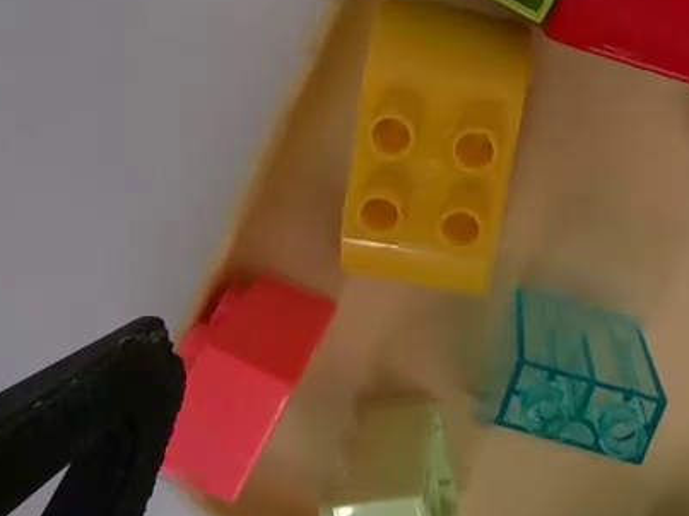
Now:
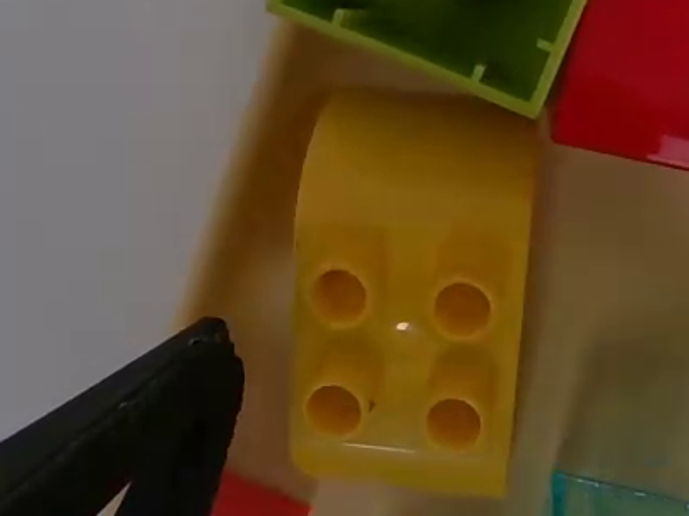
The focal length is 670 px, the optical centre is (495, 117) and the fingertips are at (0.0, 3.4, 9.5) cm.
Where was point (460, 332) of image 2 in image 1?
[471, 166]
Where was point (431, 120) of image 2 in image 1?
[460, 23]
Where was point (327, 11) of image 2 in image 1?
out of view
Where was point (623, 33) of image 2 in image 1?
out of view
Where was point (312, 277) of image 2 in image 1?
[372, 122]
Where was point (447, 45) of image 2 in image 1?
out of view
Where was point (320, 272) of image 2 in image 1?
[379, 119]
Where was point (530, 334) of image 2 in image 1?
[511, 186]
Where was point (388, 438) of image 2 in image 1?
[411, 241]
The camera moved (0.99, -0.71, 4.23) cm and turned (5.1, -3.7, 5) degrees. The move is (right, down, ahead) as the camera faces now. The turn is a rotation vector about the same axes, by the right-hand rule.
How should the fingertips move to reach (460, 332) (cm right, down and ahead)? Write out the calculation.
In image 1: (471, 166)
Lens distortion: small
With the camera's turn undone = (471, 166) rotated by (-5.1, 3.7, -5) degrees = (521, 226)
Disparity in y = 226 - 332 = -106 px
Pixels from centre = 226 - 117 = 109 px
Depth = (focal length * move down - pixels from centre * move ahead) / disparity = (670 * (-0.71) - 109 * 4.23) / (-106) = (-475.7 - 461.07) / (-106) = -936.77 / (-106) = 8.8 cm
Right of the camera = (x - centre x) * depth / focal length = (460 - 495) * 8.8 / 670 = -0.5 cm
Down from the camera = (y - centre y) * depth / focal length = (332 - 117) * 8.8 / 670 = 2.8 cm
Offset = (right, down, depth) - fingertips = (-0.5, 2.8, 8.8) - (0.0, 3.4, 9.5) = (-0.5, -0.6, -0.7) cm
Between the fingers? yes
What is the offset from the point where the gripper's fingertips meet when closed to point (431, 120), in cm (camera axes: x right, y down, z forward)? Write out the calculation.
In image 1: (460, 23)
Lens distortion: small
With the camera's turn undone = (460, 23) rotated by (-5.1, 3.7, -5) degrees = (498, 85)
Disparity in x = 498 - 431 = 67 px
Pixels from centre = 498 - 495 = 3 px
Depth = (focal length * move right - pixels from centre * move ahead) / disparity = (670 * 0.99 - 3 * 4.23) / 67 = (663.3 - 12.69) / 67 = 650.61 / 67 = 9.7 cm
Right of the camera = (x - centre x) * depth / focal length = (431 - 495) * 9.7 / 670 = -0.9 cm
Down from the camera = (y - centre y) * depth / focal length = (120 - 117) * 9.7 / 670 = 0.0 cm
Offset = (right, down, depth) - fingertips = (-0.9, 0.0, 9.7) - (0.0, 3.4, 9.5) = (-0.9, -3.4, 0.2) cm
Between the fingers? no
